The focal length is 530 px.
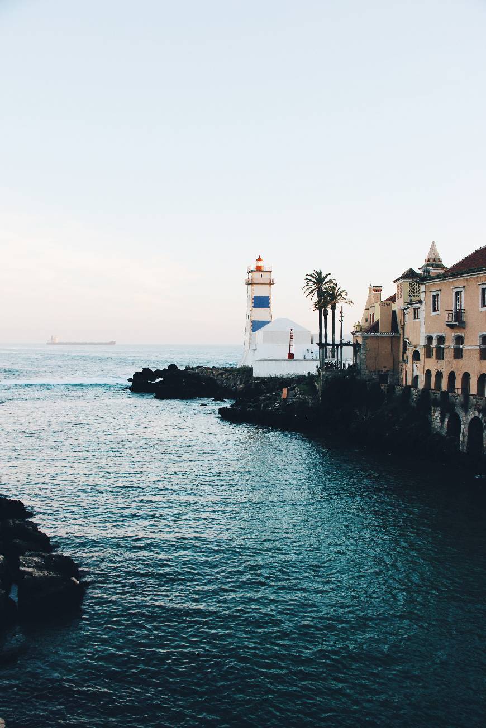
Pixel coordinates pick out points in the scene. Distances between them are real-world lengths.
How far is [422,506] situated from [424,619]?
13963 mm

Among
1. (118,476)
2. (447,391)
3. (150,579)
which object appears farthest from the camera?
(447,391)

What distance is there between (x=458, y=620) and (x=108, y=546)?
17.5 m

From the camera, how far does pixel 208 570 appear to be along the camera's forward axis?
26.1 metres

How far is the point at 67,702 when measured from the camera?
17156 mm

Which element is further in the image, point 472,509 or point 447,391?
point 447,391

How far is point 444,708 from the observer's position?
17.1 m

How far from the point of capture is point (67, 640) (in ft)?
66.5

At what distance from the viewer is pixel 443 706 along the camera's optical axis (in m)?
17.2

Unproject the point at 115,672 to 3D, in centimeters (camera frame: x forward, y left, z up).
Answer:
(1864, 444, -1080)

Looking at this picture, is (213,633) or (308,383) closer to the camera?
(213,633)

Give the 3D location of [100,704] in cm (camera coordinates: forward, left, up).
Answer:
(1711, 456, -1095)

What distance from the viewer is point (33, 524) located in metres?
29.0

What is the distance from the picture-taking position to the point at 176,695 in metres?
17.6

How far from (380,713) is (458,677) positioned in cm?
360

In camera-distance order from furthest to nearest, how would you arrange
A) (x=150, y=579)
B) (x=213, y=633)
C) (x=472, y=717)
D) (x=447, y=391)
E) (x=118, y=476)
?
(x=447, y=391) → (x=118, y=476) → (x=150, y=579) → (x=213, y=633) → (x=472, y=717)

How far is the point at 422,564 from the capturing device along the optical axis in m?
27.0

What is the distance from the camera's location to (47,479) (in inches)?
1610

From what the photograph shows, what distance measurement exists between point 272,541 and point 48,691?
14.6m

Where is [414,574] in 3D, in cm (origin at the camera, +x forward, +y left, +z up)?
(2589, -834, -1023)

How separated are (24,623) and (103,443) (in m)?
34.2

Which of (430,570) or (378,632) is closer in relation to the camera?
(378,632)

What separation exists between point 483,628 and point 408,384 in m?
40.5
